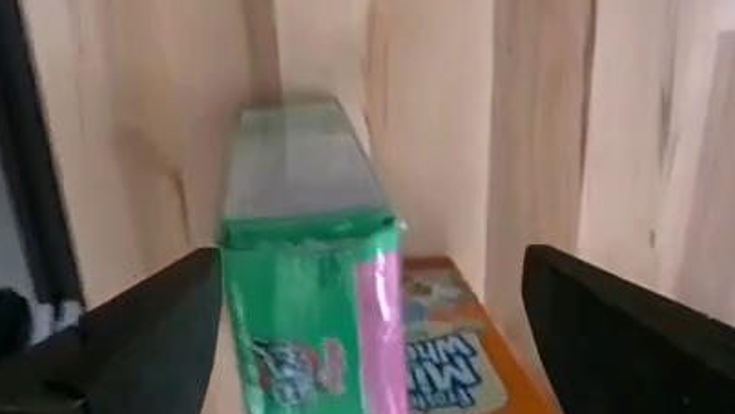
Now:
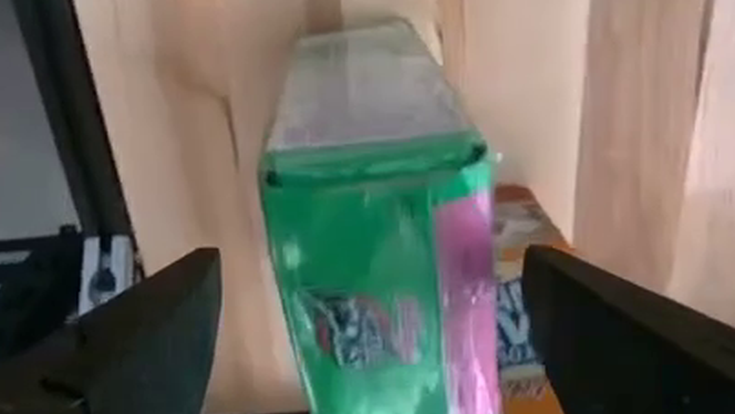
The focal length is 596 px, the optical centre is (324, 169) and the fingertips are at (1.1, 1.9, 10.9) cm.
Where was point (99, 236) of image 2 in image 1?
[52, 302]
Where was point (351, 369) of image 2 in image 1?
[286, 404]
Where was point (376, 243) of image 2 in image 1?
[311, 298]
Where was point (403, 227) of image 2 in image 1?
[332, 285]
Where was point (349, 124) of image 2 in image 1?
[288, 196]
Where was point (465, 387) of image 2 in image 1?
out of view
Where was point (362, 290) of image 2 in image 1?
[296, 338]
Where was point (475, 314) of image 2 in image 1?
[387, 358]
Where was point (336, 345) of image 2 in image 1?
[273, 385]
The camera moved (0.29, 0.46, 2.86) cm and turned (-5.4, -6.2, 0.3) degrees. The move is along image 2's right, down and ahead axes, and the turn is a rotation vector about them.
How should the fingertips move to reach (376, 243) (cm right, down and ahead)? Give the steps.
In image 1: (311, 298)
Lens distortion: small
Without the rotation = (311, 298) rotated by (5.4, 6.2, -0.3) degrees = (376, 240)
Shift in y = 240 - 243 = -3 px, too small to triangulate
Depth: about 11.0 cm
Right of the camera = (x - centre x) * depth / focal length = (376 - 324) * 11.0 / 596 = 1.0 cm
Down from the camera = (y - centre y) * depth / focal length = (243 - 169) * 11.0 / 596 = 1.4 cm
Offset = (right, down, depth) - fingertips = (1.0, 1.4, 11.0) - (1.1, 1.9, 10.9) = (-0.1, -0.5, 0.1) cm
Would closing now pinch that exact spot? yes
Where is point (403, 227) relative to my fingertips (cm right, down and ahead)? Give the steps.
In image 1: (332, 285)
Lens distortion: small
Without the rotation = (332, 285) rotated by (5.4, 6.2, -0.3) degrees = (397, 228)
Shift in x = 397 - 403 = -6 px, too small to triangulate
Depth: about 10.9 cm
Right of the camera = (x - centre x) * depth / focal length = (403 - 324) * 10.9 / 596 = 1.4 cm
Down from the camera = (y - centre y) * depth / focal length = (227 - 169) * 10.9 / 596 = 1.1 cm
Offset = (right, down, depth) - fingertips = (1.4, 1.1, 10.9) - (1.1, 1.9, 10.9) = (0.3, -0.8, 0.0) cm
Would closing now pinch that exact spot? yes
